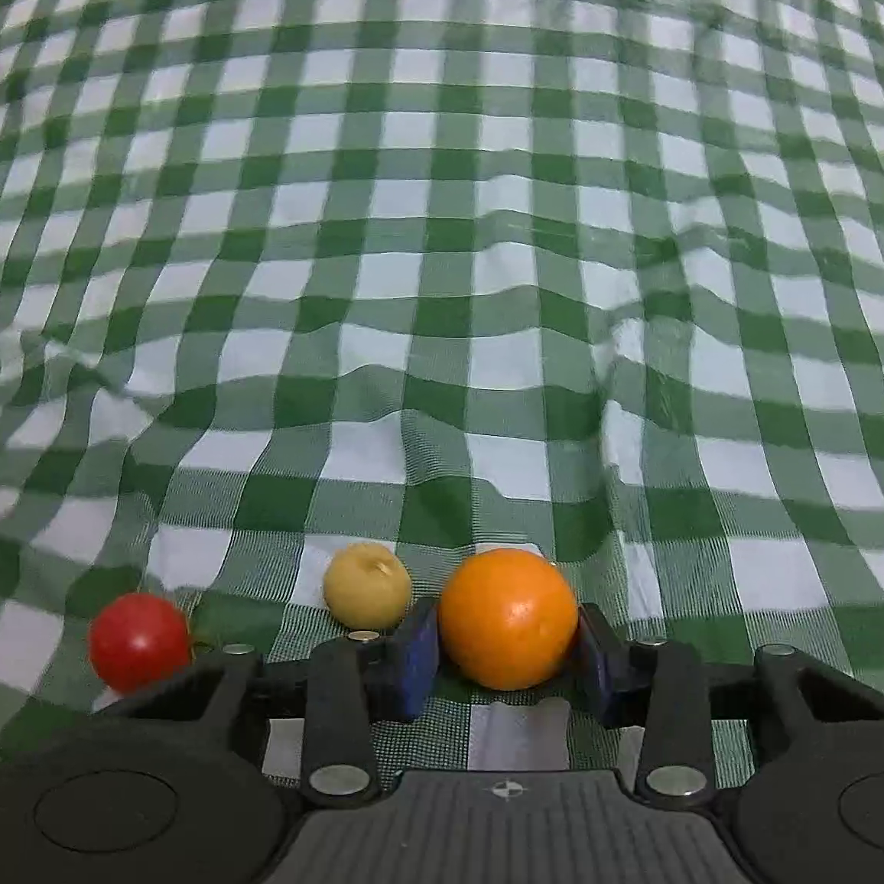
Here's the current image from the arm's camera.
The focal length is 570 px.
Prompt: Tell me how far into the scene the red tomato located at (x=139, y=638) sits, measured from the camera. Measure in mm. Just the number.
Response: 123

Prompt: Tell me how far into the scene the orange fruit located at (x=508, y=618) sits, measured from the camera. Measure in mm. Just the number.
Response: 125

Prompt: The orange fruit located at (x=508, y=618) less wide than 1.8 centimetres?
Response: No.

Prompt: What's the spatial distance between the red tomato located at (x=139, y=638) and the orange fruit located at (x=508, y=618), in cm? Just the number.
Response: 9.7

